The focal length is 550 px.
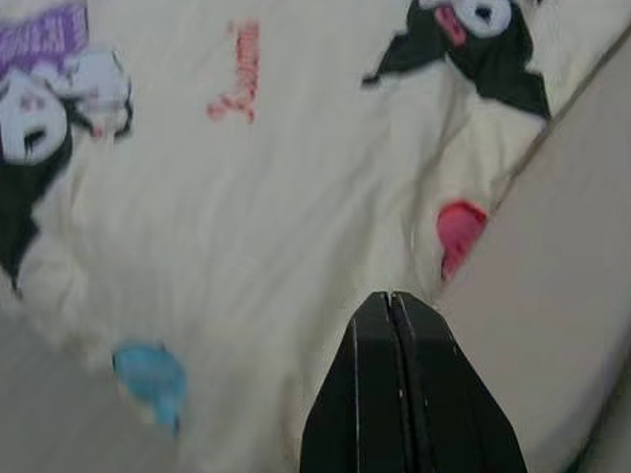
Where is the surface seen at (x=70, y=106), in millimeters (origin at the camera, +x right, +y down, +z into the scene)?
(-215, -113, 503)

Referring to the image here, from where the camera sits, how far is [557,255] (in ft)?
1.44

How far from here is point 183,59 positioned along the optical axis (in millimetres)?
520

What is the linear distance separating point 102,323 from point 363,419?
1.365 feet

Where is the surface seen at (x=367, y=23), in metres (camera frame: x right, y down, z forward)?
(0.049, -0.197, 0.520)

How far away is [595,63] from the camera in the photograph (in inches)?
20.65

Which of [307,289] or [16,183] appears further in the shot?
[16,183]

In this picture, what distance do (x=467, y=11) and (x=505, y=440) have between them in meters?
0.53

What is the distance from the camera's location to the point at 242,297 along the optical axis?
0.40m

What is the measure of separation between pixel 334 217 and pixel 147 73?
0.763 ft

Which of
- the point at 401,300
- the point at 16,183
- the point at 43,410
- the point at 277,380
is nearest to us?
the point at 401,300

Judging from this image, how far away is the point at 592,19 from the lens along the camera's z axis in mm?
536

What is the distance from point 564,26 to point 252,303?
0.41 metres

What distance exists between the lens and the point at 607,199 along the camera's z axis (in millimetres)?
465

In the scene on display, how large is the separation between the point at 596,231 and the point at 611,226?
0.01 metres

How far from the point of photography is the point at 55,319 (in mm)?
483

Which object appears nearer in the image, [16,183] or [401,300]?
[401,300]

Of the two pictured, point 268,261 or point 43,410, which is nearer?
point 268,261

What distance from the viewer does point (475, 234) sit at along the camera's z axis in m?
0.45

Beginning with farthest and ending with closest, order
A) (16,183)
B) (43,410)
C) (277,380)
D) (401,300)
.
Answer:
(43,410), (16,183), (277,380), (401,300)

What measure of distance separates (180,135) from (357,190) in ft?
0.52

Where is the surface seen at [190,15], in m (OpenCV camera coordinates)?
(-0.122, -0.215, 0.554)

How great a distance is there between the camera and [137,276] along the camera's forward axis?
0.43 meters
